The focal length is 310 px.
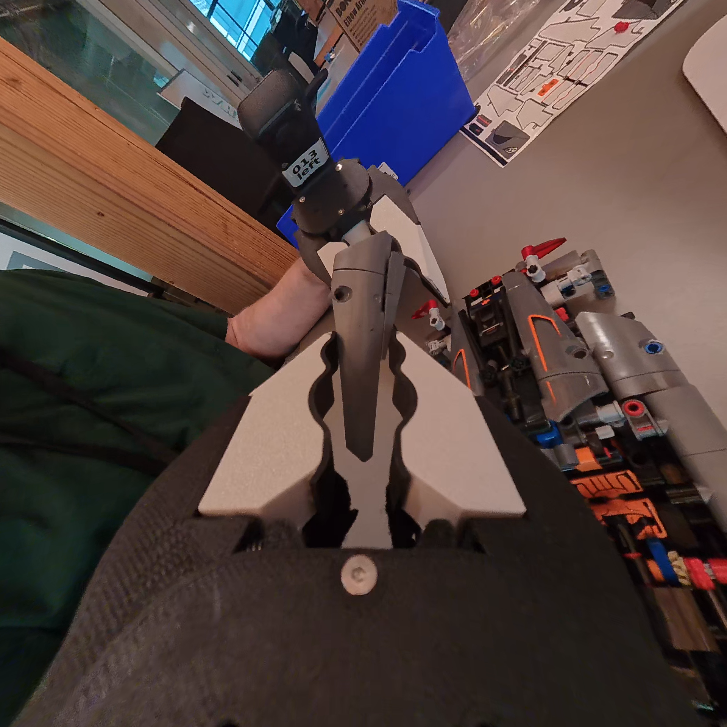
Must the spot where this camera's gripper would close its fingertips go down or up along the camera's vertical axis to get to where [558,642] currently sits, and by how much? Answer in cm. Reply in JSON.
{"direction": "down", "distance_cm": 5.4}

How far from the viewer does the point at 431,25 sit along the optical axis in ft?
1.089

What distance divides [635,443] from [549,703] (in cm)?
13.7

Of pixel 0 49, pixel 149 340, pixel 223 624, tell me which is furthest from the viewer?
pixel 0 49

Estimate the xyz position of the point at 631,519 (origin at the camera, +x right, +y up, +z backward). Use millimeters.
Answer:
(114, -66, -130)

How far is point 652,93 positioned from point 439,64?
20.2cm

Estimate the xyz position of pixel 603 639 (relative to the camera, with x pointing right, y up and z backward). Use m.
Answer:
(0.036, -0.042, -0.046)

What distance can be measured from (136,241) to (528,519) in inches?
30.51

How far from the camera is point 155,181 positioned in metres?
0.577

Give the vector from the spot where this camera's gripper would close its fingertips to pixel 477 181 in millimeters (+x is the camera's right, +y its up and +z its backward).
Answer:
(118, 174, -164)

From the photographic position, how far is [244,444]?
7.7 centimetres

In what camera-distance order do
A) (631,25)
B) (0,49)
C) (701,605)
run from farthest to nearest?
(0,49), (631,25), (701,605)

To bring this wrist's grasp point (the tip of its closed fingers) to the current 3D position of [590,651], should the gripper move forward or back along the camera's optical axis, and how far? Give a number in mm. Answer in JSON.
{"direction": "back", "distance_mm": 111}

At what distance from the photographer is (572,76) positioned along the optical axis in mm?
276

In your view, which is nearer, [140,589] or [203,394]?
[140,589]

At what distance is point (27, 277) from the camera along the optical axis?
0.328 meters

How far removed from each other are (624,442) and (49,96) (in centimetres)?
86.5

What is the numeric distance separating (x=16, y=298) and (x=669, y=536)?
0.510 metres

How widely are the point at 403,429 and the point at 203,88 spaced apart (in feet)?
15.784

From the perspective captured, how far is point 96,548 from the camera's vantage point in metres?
0.252

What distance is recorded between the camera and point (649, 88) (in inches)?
8.65

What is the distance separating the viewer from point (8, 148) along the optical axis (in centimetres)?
46.8

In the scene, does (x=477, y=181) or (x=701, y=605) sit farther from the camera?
(x=477, y=181)

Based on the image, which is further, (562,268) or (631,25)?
(631,25)

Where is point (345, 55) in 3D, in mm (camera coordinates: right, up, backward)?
(-61, 1074, -1062)

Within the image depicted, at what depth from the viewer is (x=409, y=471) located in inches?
2.78

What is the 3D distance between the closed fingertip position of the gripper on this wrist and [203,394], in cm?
29.7
